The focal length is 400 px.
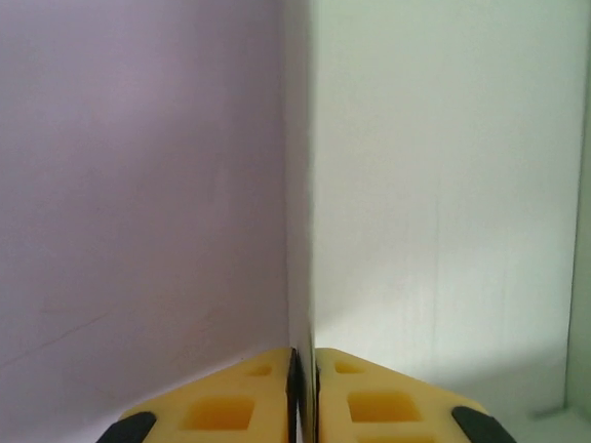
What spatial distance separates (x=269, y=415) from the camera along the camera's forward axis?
6.3 cm

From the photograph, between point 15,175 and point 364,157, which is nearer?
point 15,175

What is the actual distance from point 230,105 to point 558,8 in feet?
0.33

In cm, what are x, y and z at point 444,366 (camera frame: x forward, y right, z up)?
(12.1, 4.5, -4.4)

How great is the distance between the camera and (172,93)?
8.9cm

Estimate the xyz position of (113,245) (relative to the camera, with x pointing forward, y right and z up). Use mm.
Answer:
(90, -41, -5)

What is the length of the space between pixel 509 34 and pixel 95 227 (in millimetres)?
118

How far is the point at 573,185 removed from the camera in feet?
0.41

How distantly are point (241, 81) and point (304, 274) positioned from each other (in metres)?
0.05

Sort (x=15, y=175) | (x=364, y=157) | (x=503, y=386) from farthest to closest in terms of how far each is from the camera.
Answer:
(x=503, y=386)
(x=364, y=157)
(x=15, y=175)

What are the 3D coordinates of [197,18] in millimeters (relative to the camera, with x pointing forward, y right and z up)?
(89, -22, 45)

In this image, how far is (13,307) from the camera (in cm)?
8.5

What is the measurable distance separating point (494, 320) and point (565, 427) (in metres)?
0.05

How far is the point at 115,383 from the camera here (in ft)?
0.31

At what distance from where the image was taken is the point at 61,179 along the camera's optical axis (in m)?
0.09

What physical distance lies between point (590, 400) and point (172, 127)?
15.2cm

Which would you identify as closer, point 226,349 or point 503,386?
point 226,349

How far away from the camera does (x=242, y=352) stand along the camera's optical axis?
104 mm

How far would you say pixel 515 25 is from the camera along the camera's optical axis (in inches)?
4.34

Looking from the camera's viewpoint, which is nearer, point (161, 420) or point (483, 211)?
point (161, 420)

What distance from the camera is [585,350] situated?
13.0 cm

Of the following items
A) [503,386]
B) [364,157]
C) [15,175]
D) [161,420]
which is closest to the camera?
[161,420]

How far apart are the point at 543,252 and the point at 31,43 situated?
14.7cm
